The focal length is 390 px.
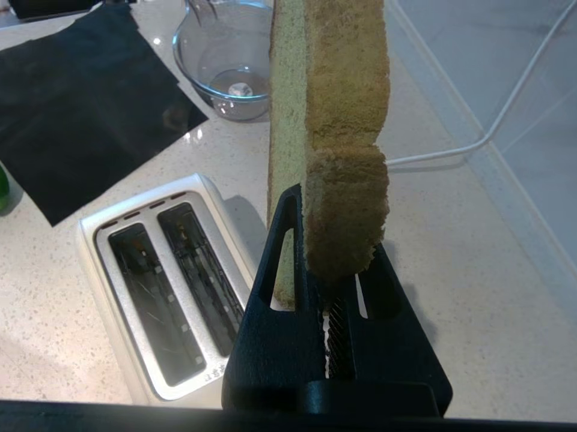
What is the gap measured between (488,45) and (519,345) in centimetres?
39.1

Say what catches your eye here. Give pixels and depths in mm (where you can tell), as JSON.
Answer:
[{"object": "toaster", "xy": [168, 288], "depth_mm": 306}, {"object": "bread", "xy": [329, 120]}]

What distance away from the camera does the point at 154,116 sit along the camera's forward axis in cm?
55.4

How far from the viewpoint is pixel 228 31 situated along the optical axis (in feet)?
1.851

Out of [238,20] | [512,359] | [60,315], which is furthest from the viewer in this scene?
[238,20]

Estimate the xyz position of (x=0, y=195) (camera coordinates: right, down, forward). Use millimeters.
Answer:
(-341, -24, 450)

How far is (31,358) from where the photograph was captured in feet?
1.368

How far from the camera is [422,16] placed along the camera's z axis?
0.615 m

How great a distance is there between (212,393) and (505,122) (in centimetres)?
50.3

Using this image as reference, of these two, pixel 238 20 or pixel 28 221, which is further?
pixel 238 20

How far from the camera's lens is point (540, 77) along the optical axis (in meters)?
0.471

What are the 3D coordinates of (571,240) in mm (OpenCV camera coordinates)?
(361, 31, 501)

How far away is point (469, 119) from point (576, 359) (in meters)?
0.351

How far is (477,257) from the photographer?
53.4cm

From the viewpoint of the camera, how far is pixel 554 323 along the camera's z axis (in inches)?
20.18

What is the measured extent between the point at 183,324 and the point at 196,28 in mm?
418

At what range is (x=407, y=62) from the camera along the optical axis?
25.79 inches

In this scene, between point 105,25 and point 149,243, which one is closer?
point 149,243
